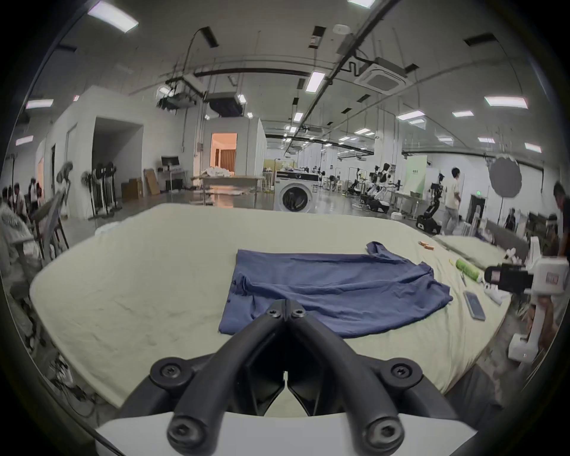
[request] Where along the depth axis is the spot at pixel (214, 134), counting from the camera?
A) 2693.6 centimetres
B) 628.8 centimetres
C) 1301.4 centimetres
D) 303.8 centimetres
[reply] B
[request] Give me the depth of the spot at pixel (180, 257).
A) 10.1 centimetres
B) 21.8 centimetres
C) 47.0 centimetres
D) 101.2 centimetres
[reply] C
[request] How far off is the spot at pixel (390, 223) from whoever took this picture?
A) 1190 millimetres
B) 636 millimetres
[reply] A
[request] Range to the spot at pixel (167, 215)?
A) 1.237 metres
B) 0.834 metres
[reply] B
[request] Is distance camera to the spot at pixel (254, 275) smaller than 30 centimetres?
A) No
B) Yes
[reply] A
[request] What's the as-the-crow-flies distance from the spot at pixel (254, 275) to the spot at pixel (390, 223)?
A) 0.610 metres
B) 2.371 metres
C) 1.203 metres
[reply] C
